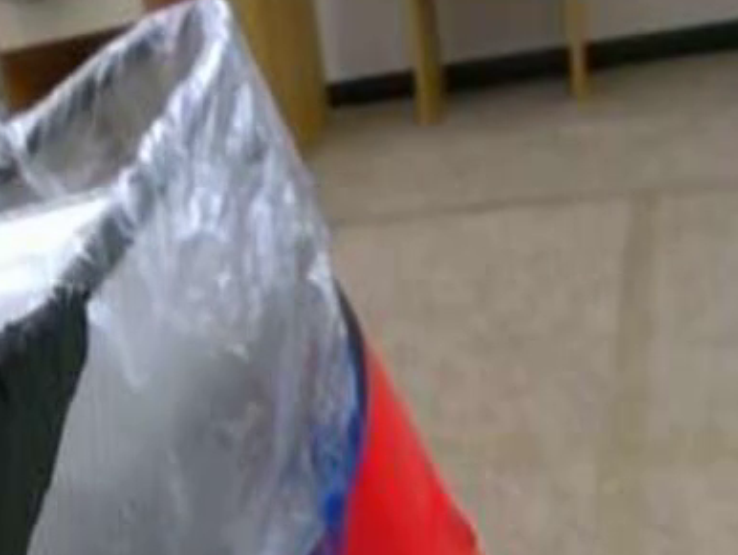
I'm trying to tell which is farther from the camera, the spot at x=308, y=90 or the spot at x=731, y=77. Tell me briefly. The farther one is the spot at x=308, y=90.
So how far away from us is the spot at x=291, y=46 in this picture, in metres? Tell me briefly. 2.09 metres or so.
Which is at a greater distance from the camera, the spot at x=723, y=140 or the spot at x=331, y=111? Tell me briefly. The spot at x=331, y=111 is further.
